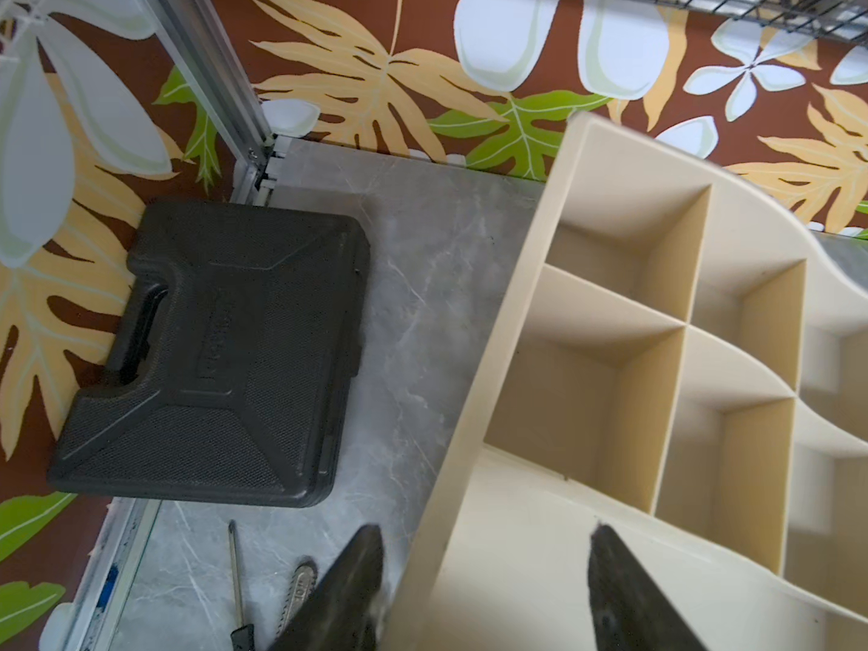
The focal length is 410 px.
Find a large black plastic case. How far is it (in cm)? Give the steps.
Position in the image: (210, 418)
Opposite edges: (195, 500), (225, 203)
Apparent size = √((225 − 195)² + (500 − 203)²) = 299 px
Actual size ≈ 22.7 cm
Distance from the camera = focal length × actual size ÷ apparent size = 410 × 22.7 ÷ 299 = 31.1 cm
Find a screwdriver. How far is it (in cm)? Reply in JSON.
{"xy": [243, 635], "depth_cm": 30.2}
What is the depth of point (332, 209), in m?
0.441
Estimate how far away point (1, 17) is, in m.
0.239
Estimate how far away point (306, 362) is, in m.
0.324
